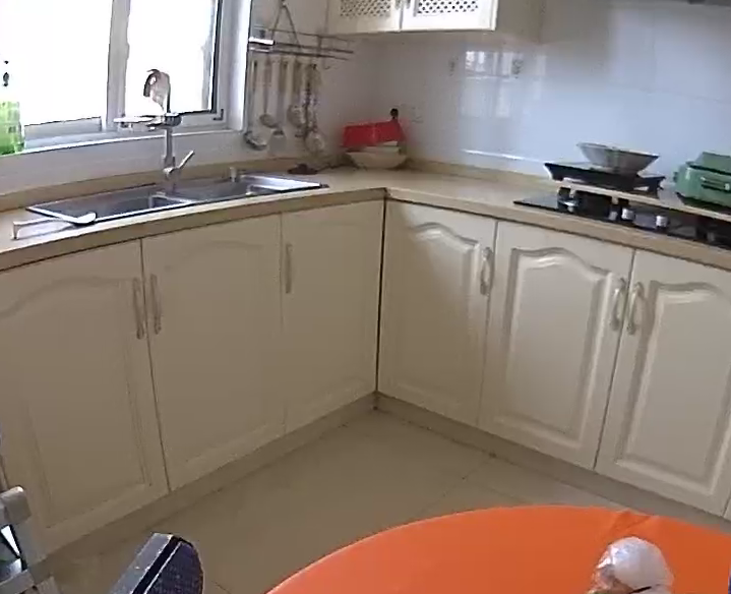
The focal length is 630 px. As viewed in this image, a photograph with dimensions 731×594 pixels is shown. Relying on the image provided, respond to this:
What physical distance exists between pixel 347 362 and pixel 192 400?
685 mm

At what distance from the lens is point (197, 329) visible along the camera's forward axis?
183.5cm

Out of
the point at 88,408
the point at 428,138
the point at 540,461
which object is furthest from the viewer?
the point at 428,138

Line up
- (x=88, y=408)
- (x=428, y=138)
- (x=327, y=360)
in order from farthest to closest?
(x=428, y=138) → (x=327, y=360) → (x=88, y=408)

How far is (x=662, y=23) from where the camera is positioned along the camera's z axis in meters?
2.109

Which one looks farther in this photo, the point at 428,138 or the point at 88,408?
the point at 428,138

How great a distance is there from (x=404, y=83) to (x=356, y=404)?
155.4 centimetres

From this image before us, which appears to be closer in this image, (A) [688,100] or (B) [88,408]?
(B) [88,408]

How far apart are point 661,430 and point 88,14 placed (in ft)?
7.933

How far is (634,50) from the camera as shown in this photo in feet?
7.236

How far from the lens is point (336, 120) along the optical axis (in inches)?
114.52

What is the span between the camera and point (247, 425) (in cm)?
204.7

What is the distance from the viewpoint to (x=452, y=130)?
110.85 inches

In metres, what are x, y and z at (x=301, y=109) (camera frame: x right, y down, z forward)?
(-0.296, -0.823, 2.745)

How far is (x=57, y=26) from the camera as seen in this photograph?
1.922 m

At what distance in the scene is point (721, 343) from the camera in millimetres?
1672

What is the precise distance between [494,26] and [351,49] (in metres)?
0.828

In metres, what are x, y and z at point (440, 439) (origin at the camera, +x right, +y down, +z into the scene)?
(0.244, 0.470, 2.071)

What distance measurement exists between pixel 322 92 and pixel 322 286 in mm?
1086

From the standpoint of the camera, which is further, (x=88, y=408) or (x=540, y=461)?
(x=540, y=461)

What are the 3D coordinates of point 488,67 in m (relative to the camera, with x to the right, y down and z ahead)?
(0.503, -1.007, 2.643)

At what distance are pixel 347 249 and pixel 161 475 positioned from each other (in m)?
0.989

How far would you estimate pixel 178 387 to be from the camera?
181.6 cm
